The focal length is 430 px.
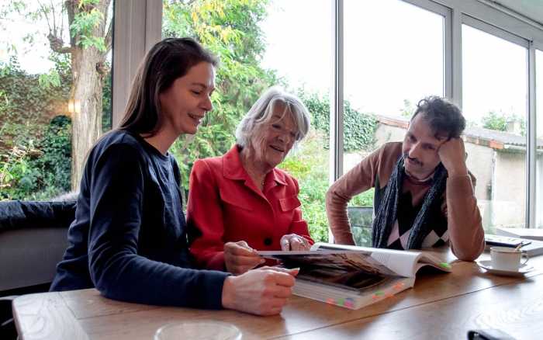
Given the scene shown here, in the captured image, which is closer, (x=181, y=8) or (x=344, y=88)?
(x=181, y=8)

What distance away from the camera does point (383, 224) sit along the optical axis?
1905 millimetres

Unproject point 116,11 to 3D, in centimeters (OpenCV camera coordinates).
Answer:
(-70, -72, 195)

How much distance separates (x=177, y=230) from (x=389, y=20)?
2.66 metres

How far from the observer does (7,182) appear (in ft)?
5.61

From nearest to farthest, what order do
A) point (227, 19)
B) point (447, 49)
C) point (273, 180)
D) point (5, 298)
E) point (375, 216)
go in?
point (5, 298) → point (273, 180) → point (375, 216) → point (227, 19) → point (447, 49)

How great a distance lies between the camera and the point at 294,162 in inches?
109

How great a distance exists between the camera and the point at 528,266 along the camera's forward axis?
50.9 inches

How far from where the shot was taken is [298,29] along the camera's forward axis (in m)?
2.75

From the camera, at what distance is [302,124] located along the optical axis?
1719 mm

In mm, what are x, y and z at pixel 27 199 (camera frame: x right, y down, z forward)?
(-989, 121, 1744)

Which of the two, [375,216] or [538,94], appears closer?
[375,216]

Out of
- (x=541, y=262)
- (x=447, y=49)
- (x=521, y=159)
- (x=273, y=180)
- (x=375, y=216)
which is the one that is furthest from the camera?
(x=521, y=159)

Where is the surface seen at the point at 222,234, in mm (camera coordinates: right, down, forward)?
(-167, 216, 1455)

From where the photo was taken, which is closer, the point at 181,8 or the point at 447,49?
the point at 181,8

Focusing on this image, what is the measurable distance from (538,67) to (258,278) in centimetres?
517

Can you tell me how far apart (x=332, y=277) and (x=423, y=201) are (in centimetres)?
102

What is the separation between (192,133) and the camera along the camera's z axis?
1.33m

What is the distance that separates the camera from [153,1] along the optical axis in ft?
6.68

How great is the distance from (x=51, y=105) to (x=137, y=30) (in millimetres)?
516

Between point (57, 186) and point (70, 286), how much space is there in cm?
88

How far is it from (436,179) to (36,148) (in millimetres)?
1663

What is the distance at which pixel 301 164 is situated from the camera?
9.14 ft
